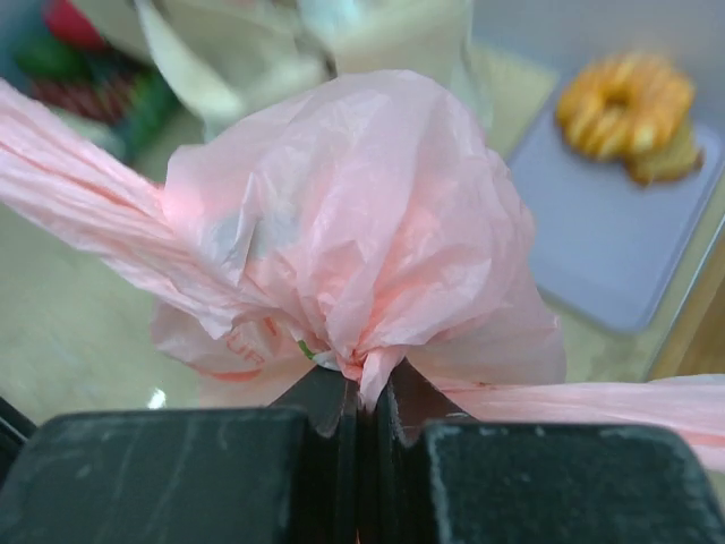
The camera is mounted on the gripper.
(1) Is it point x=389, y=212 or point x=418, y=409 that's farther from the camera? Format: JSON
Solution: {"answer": "point x=389, y=212"}
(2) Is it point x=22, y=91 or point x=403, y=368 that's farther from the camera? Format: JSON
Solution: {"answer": "point x=22, y=91"}
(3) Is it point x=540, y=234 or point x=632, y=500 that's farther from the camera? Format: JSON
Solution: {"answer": "point x=540, y=234"}
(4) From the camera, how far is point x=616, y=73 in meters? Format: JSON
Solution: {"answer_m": 0.525}
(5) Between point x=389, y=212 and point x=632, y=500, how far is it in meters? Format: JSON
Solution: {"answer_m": 0.085}
